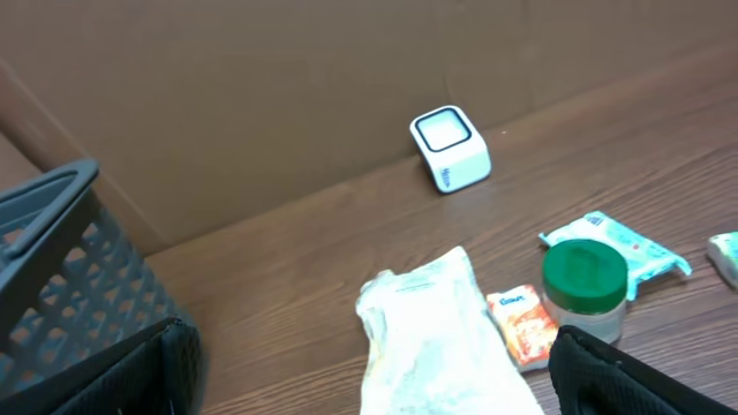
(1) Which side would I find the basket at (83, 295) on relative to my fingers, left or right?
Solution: left
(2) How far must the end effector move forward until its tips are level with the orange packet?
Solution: approximately 19.6 cm
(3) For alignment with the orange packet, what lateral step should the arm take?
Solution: right: 15.0 cm
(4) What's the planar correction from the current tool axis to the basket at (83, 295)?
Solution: left: 24.5 cm and down: 13.5 cm
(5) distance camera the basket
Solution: approximately 31.8 cm
